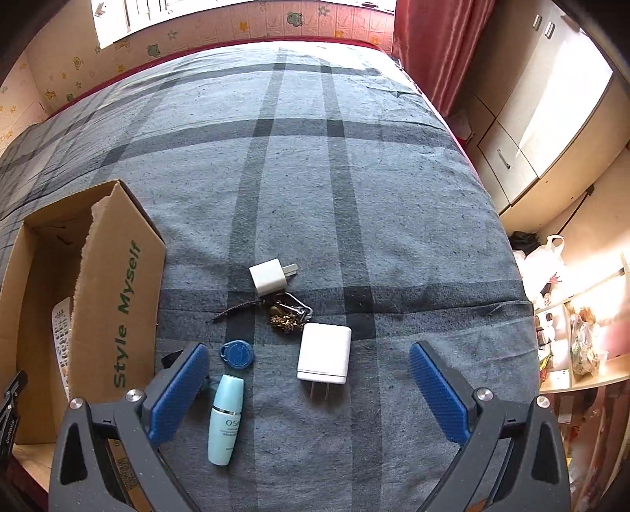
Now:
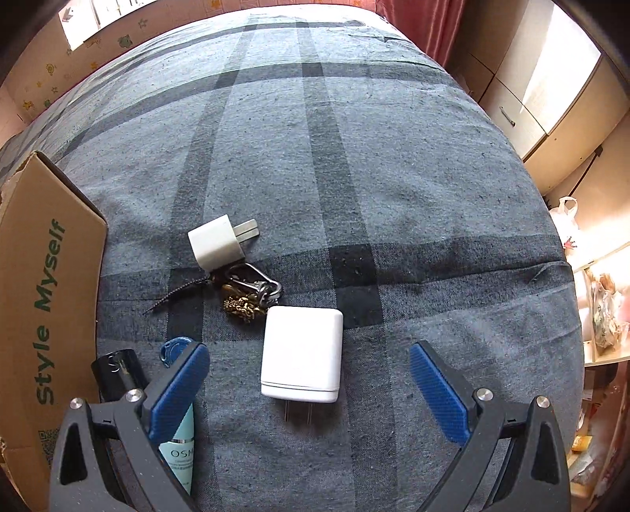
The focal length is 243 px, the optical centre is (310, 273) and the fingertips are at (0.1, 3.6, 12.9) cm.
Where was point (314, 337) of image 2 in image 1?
[334, 343]
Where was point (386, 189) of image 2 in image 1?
[385, 247]
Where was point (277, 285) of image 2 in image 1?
[310, 310]
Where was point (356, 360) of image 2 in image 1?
[357, 361]
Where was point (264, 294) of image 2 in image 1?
[303, 315]
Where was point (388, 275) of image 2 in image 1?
[380, 307]
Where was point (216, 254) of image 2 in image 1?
[270, 285]
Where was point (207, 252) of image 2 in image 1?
[264, 284]
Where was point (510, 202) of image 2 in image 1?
[478, 255]
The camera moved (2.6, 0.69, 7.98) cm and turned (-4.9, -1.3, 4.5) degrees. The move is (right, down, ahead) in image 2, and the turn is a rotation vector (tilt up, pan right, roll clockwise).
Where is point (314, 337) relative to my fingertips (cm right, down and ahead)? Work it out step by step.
Same point in image 1: (334, 343)
Lens distortion: small
Without the rotation = (334, 343) rotated by (4.9, 1.3, -4.5) degrees = (344, 319)
Parallax in x = 344 - 314 = 30 px
Pixels from centre = 344 - 310 = 34 px
Depth = (focal length * move right - pixels from centre * move ahead) / parallax = (243 * 2.6 - 34 * 7.98) / 30 = (631.8 - 271.32) / 30 = 360.48 / 30 = 12.0 cm
Right of the camera = (x - centre x) * depth / focal length = (314 - 310) * 12.0 / 243 = 0.2 cm
Down from the camera = (y - centre y) * depth / focal length = (337 - 273) * 12.0 / 243 = 3.2 cm
Offset = (right, down, depth) - fingertips = (0.2, 3.2, 12.0) - (0.1, 3.6, 12.9) = (0.1, -0.4, -0.9) cm
Would closing now pinch that exact spot? yes
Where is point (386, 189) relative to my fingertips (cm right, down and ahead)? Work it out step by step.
Same point in image 1: (385, 247)
Lens distortion: too large to triangulate
Depth ~ 17.1 cm
Right of the camera ~ 5.8 cm
Down from the camera ~ -6.4 cm
Offset = (right, down, depth) - fingertips = (5.8, -6.4, 17.1) - (0.1, 3.6, 12.9) = (5.7, -10.0, 4.2) cm
Would closing now pinch that exact spot? no
